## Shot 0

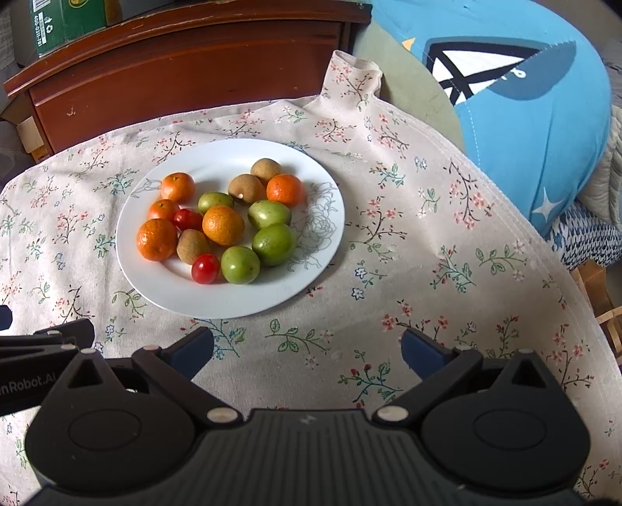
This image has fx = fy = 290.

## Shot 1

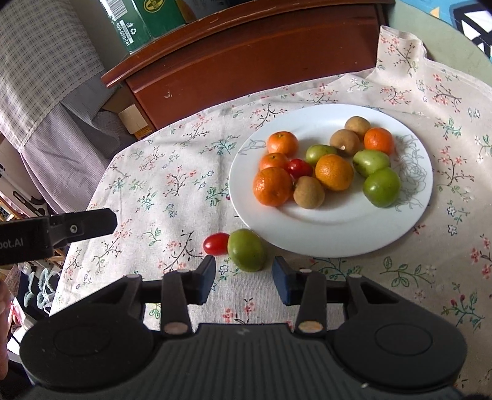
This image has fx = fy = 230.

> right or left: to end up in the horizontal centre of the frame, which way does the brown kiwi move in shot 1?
left
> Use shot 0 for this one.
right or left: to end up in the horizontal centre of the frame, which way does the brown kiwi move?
right
